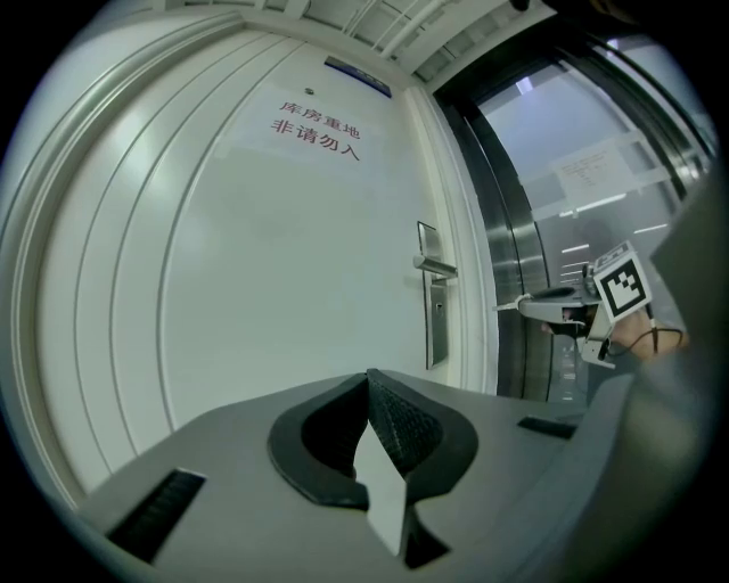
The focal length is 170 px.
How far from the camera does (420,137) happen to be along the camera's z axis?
1.601 ft

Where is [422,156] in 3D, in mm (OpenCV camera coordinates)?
(178, -435, 464)

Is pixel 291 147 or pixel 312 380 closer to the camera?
pixel 312 380

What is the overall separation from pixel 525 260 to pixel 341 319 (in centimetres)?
76.4

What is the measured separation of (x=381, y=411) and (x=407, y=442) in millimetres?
23

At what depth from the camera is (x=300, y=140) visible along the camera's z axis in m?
0.244

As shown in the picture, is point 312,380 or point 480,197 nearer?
point 312,380

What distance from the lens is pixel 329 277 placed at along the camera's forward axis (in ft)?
0.814

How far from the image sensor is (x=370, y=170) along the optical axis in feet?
1.073

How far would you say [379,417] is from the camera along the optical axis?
0.285 ft

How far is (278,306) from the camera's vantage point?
8.03 inches

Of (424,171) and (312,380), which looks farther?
(424,171)

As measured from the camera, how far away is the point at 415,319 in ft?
1.092

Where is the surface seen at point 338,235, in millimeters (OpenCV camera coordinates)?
(-46, -87, 266)

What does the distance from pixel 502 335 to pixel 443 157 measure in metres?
0.655

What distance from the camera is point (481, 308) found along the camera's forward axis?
0.401 m

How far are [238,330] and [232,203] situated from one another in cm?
16.8
